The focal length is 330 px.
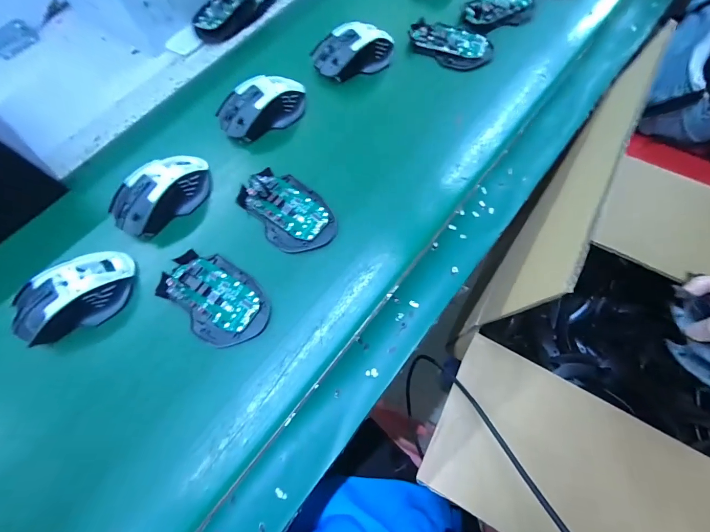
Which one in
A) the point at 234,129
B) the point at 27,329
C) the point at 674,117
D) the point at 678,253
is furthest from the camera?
the point at 674,117

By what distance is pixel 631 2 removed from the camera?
0.475m

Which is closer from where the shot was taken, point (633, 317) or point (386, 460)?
point (386, 460)

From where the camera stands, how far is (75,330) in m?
0.324

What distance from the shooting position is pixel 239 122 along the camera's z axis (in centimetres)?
39.7

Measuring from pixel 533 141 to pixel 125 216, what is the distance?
0.468m

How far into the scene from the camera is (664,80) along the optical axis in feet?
2.107

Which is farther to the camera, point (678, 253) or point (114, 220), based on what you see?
point (678, 253)

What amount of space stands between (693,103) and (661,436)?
0.642 meters

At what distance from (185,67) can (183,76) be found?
18mm

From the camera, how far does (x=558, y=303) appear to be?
20.96 inches

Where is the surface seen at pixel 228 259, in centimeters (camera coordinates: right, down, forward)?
(-13.4, -0.7, 35.1)

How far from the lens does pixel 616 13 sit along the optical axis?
1.529 feet

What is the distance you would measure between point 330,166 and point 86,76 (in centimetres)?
46.1

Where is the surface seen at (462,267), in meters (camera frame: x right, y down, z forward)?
(0.110, 0.002, 0.338)

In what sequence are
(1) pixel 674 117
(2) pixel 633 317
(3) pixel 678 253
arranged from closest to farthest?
(3) pixel 678 253 < (2) pixel 633 317 < (1) pixel 674 117

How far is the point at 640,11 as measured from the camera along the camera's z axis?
1.526 feet

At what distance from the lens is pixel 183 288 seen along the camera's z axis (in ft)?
1.086

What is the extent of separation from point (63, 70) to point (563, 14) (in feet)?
2.456

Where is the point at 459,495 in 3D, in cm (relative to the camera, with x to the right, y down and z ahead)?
(10.3, 22.5, 32.5)

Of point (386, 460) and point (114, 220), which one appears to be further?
point (386, 460)

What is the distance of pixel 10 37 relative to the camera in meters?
0.477

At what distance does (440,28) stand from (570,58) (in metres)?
0.176
